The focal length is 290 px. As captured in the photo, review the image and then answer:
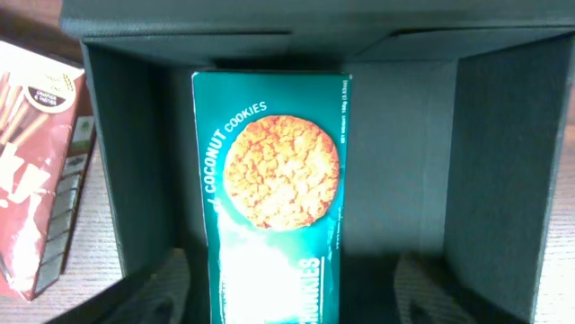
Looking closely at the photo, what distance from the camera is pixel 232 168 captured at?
150 millimetres

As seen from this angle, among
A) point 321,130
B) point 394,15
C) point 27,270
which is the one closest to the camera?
point 394,15

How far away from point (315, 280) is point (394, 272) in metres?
0.086

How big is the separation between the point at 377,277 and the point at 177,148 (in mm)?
173

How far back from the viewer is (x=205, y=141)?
0.144 meters

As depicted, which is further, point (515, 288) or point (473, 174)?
point (473, 174)

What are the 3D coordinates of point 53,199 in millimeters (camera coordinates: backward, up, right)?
(-165, -21, -135)

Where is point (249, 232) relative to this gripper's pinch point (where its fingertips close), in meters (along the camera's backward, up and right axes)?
(-0.063, -0.004, -0.021)

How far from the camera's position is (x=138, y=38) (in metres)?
0.108

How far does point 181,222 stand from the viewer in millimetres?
199

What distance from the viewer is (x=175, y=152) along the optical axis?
0.189m

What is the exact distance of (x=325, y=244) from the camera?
0.163 metres

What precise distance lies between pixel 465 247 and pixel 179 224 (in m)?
0.191

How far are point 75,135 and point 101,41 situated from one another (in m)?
0.081

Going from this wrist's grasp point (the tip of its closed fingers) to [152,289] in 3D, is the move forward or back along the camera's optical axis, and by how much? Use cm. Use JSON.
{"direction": "back", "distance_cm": 2.1}

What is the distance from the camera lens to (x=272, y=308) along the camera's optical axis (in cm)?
17.0

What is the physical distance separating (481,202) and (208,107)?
0.535 feet

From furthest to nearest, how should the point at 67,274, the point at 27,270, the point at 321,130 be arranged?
the point at 67,274, the point at 27,270, the point at 321,130

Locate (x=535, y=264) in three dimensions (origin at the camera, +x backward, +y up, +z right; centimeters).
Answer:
(-13.5, -4.8, 11.5)

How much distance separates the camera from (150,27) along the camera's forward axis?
0.335 feet

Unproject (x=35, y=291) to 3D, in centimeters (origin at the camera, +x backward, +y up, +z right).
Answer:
(-17.8, -7.9, -15.7)

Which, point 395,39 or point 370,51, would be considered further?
point 370,51

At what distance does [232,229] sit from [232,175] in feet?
0.099

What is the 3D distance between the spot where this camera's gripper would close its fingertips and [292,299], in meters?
0.088

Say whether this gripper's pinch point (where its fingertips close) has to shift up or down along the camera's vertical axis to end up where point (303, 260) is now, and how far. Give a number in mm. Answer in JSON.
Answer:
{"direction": "down", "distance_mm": 22}

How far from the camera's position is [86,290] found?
20.6cm

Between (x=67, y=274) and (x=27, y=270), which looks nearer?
(x=27, y=270)
